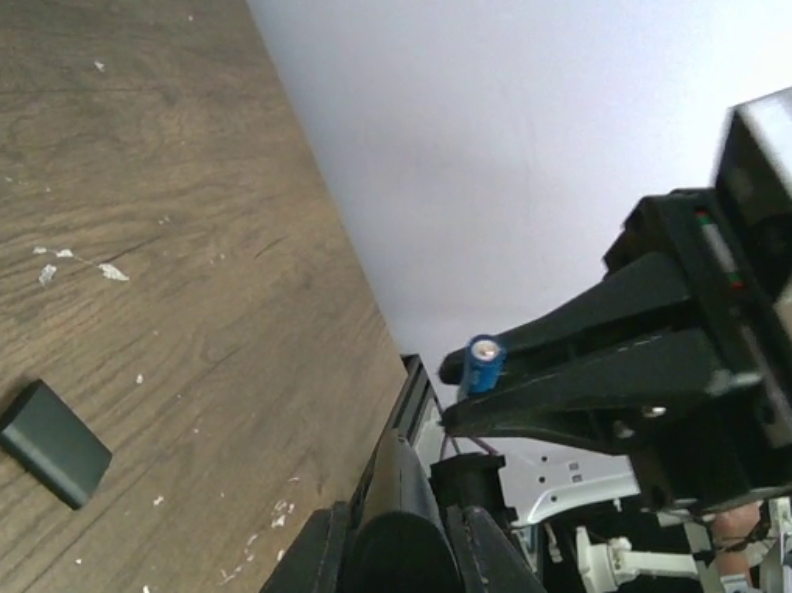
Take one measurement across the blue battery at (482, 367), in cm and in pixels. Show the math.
Real size ~ 1.8 cm
Edge pixels: (479, 392), (488, 335)
Size in pixels = sqrt((488 - 479)**2 + (392 - 335)**2) = 58 px
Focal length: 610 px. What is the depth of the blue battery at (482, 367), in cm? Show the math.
Distance from the camera = focal length * real size / size in pixels = 610 * 1.8 / 58 = 18.9 cm
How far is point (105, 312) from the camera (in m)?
0.381
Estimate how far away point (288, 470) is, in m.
0.517
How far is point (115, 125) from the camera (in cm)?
44.2
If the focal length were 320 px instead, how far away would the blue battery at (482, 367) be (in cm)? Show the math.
Distance from the camera = focal length * real size / size in pixels = 320 * 1.8 / 58 = 9.9 cm
